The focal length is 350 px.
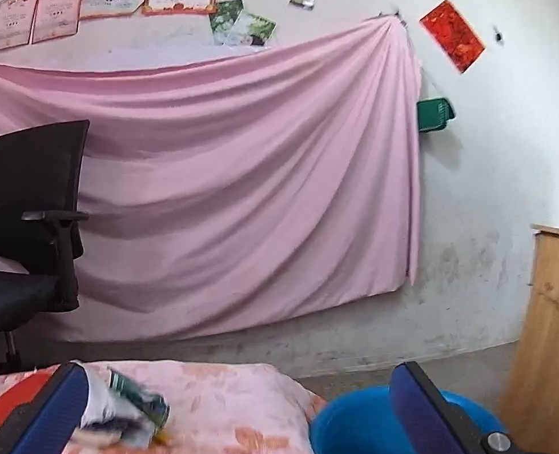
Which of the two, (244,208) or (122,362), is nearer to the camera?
(122,362)

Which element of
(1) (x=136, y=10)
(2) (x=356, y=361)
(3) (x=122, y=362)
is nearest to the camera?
(3) (x=122, y=362)

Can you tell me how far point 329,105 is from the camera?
49.14 inches

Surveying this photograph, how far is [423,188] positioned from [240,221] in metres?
0.81

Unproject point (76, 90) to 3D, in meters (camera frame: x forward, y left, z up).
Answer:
(1.005, 0.681, 0.499)

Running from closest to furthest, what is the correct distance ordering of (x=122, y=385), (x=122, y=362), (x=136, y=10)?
1. (x=122, y=385)
2. (x=122, y=362)
3. (x=136, y=10)

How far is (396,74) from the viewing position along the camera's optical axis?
1.28m

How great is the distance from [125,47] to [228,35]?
1.258 ft

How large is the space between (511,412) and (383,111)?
1112 mm

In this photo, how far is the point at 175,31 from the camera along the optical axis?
1136 millimetres

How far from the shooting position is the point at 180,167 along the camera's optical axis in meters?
1.14

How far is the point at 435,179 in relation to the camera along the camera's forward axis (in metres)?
1.44

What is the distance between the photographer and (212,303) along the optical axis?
1170 millimetres

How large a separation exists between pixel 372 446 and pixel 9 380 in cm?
55.2

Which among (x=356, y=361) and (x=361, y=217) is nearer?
(x=361, y=217)

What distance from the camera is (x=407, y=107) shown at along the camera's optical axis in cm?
129.2

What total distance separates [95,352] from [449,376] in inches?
60.05

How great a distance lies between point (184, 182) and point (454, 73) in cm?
135.3

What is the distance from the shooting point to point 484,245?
5.047 ft

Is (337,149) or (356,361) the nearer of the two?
(337,149)

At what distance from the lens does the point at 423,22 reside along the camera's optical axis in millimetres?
1383

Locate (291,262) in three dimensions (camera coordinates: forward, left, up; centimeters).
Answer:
(123.1, -4.3, -12.5)

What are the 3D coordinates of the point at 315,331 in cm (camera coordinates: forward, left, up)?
(135.3, -14.9, -41.2)
